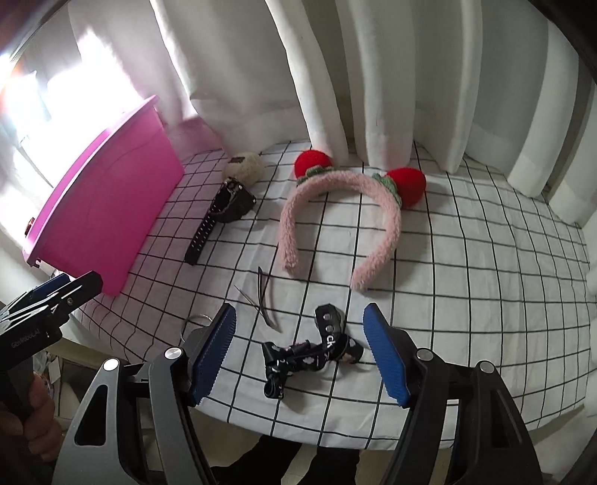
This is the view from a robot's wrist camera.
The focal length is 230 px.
Prompt: Could you estimate how far the spot at pixel x=215, y=400 is from the camera? I need it in centimetres. Return JSON.
Response: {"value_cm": 20.0}

Prompt: How far does the camera sit from the curtain at pixel x=373, y=75? I need it in centimetres. Return JSON.
Response: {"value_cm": 19.3}

Prompt: Is the gap between the camera and the spot at pixel x=197, y=182 smaller than 20 centimeters? Return JSON.
Response: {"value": false}

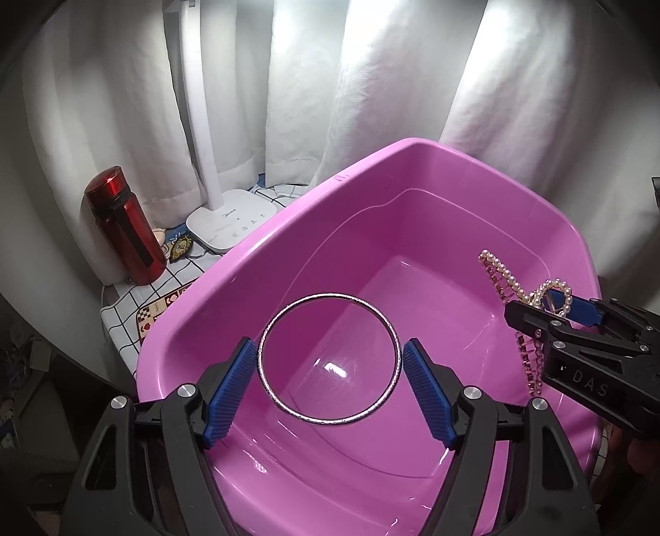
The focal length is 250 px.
Prompt: Could you estimate how far the pink plastic tub at pixel x=256, y=264 is from the camera? I need it in centimetres. Return JSON.
Response: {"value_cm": 13.6}

Prompt: How far does the camera sit from the spot at pixel x=463, y=144? I need it in centimetres. Return JSON.
Response: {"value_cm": 24.5}

Prompt: Is the gap between the camera and the red bottle at pixel x=124, y=231 smaller than 10 centimeters? Return JSON.
Response: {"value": false}

